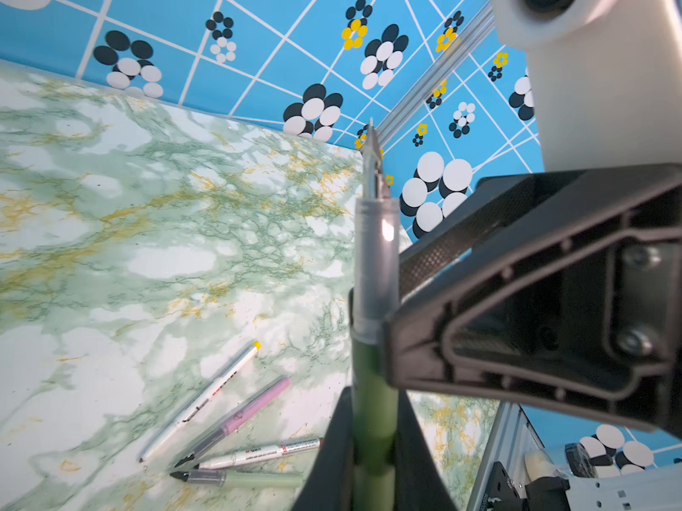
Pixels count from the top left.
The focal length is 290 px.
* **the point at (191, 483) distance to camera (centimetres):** 26.4
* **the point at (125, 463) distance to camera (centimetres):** 24.6
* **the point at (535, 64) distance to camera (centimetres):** 9.3
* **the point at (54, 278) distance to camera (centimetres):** 27.3
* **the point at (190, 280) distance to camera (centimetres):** 34.3
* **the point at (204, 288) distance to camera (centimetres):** 34.8
